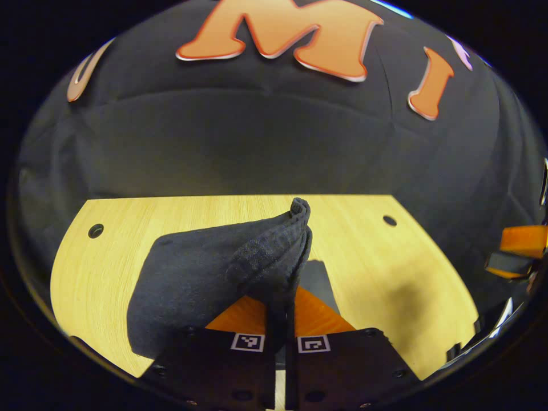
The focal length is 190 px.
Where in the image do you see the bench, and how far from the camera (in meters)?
(374, 268), 0.371 meters

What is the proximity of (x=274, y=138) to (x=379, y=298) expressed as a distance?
0.473 metres

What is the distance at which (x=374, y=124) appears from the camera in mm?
372

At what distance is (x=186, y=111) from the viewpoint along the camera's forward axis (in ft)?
0.994

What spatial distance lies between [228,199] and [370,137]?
44.5 cm

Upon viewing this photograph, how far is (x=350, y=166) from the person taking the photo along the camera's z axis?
490mm

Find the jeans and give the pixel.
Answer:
[214,273]

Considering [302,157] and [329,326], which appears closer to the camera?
[329,326]

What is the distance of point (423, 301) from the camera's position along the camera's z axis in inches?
10.81

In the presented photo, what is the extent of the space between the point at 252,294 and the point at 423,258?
0.570 m

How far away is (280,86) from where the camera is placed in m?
0.292

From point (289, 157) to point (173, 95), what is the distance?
0.323 m

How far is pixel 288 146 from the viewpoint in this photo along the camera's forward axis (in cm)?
41.6

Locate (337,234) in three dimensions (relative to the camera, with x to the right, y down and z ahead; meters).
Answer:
(0.169, 0.088, 0.458)

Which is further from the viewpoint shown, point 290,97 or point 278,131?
point 278,131

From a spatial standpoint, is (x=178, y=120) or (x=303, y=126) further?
(x=303, y=126)

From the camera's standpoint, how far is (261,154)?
42.6 centimetres

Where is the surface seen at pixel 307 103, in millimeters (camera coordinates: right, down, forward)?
(68, -246, 328)

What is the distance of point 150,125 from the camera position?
0.997 feet
